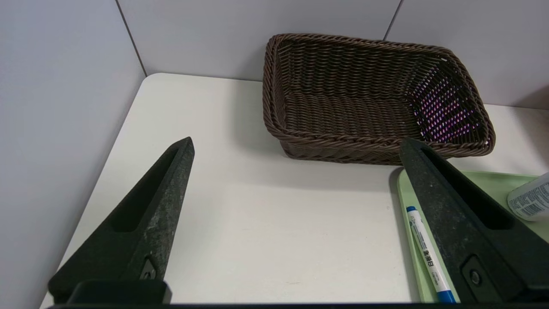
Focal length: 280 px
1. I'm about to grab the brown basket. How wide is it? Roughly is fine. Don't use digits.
Nineteen centimetres
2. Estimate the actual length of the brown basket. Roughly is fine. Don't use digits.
Thirty centimetres
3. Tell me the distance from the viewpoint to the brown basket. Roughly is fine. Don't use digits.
Forty-nine centimetres
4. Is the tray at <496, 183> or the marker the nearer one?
The marker
